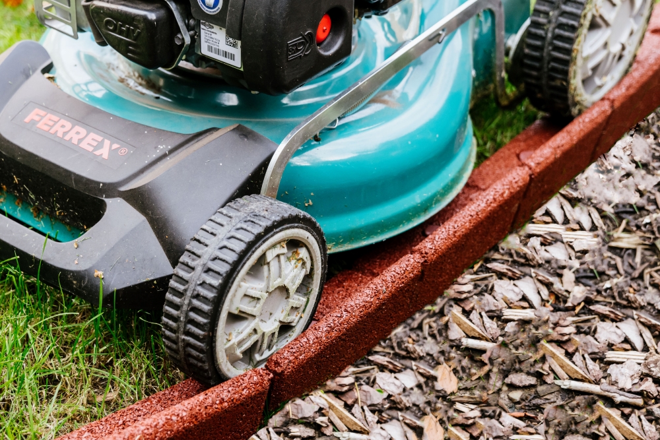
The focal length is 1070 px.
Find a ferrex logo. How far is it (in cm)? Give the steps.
Pixel: (73, 134)
Edge pixels: (20, 112), (125, 157)
Size in pixels = √((125 - 20)² + (157 - 112)²) = 114 px
True size ≈ 10.7 cm
Depth = focal length · true size / size in pixels = 1070 · 10.7 / 114 = 100.4 cm
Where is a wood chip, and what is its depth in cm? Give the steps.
Pixel: (600, 392)
Edge pixels: (555, 380), (643, 402)
Size in pixels = √((643 - 555)² + (402 - 380)²) = 91 px
True size ≈ 8.7 cm
Depth = focal length · true size / size in pixels = 1070 · 8.7 / 91 = 102.3 cm
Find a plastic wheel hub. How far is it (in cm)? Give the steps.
Pixel: (268, 301)
Edge pixels: (224, 373), (307, 232)
Size in pixels = √((307 - 224)² + (373 - 232)²) = 164 px
True size ≈ 14.5 cm
Depth = focal length · true size / size in pixels = 1070 · 14.5 / 164 = 94.6 cm
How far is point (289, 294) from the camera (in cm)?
96.1
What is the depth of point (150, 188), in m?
0.954
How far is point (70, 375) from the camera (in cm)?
100.1
